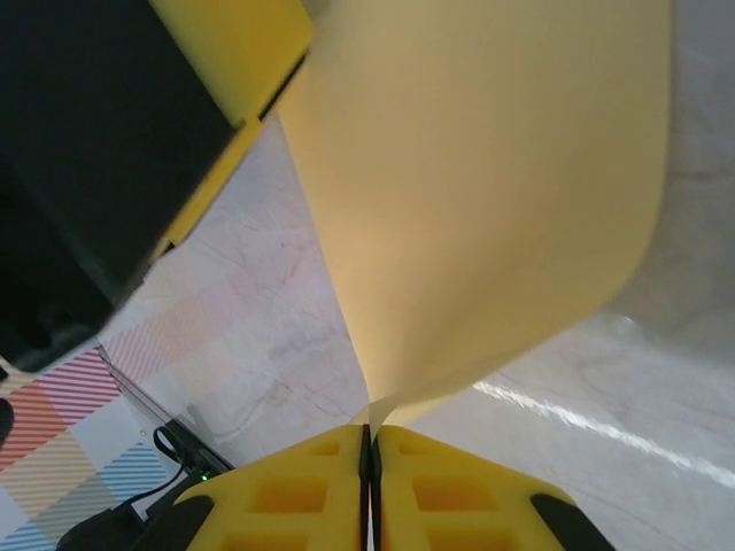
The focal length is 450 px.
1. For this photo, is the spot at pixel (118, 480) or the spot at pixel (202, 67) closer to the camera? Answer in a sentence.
The spot at pixel (202, 67) is nearer the lens.
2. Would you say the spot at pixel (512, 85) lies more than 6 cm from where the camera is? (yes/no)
yes
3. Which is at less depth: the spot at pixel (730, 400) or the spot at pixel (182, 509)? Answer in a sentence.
It's the spot at pixel (182, 509).
